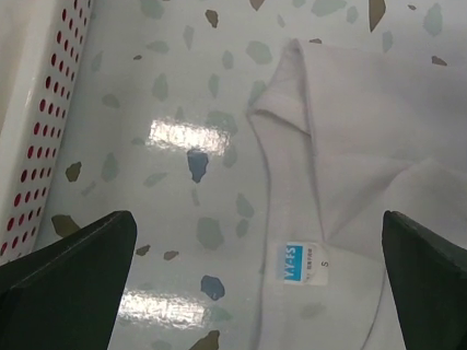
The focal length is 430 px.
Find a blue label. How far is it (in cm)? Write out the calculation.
Location: (293, 251)
Endpoints: (292, 280), (294, 244)
Apparent span = sqrt((294 - 292)^2 + (280 - 244)^2) = 36 px
True span: about 2.1 cm
Depth = focal length * true span / apparent span = 430 * 2.1 / 36 = 25.1 cm
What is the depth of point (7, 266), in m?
0.09
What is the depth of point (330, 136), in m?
0.26
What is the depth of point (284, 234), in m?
0.25
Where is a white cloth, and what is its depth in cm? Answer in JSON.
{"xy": [364, 133], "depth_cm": 26.2}
